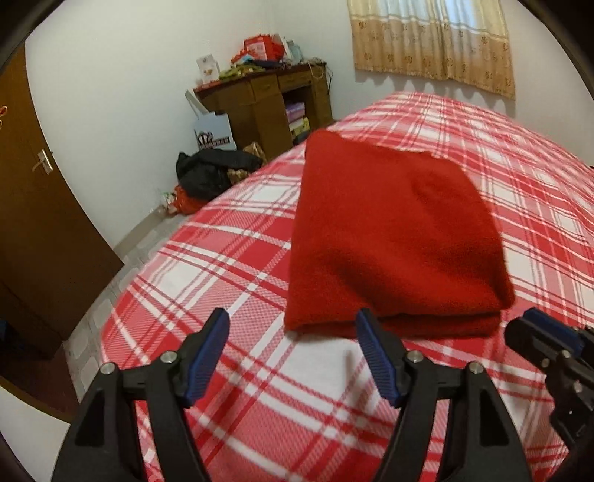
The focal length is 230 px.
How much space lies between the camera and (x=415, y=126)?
15.53 inches

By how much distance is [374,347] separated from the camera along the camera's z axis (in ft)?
0.28

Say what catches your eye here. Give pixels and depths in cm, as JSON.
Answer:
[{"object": "paper bag", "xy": [214, 130], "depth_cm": 141.6}, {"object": "red fleecy garment", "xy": [394, 237], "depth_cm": 14.6}, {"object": "red-and-white plaid bed", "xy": [260, 389], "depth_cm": 12.4}, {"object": "brown desk", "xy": [267, 100], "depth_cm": 127.6}]

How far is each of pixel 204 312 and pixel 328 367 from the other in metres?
0.10

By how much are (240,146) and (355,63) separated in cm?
130.9

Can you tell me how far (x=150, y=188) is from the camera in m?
1.35

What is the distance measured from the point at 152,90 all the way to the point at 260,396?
1.76m

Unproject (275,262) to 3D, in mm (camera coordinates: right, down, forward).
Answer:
(-13, 8, 195)

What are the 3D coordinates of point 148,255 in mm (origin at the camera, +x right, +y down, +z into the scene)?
(-897, 11, 1233)

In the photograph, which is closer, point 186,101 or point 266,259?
point 266,259

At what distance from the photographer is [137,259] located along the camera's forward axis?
4.036 feet

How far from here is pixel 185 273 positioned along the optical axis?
207 mm

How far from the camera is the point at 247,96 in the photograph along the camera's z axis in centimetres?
118.2

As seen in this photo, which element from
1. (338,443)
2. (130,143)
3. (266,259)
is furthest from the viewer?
(130,143)

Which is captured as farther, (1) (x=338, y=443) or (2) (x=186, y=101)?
(2) (x=186, y=101)

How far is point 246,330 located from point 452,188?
0.22 m

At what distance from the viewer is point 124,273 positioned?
3.811 feet

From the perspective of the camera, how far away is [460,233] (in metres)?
0.13
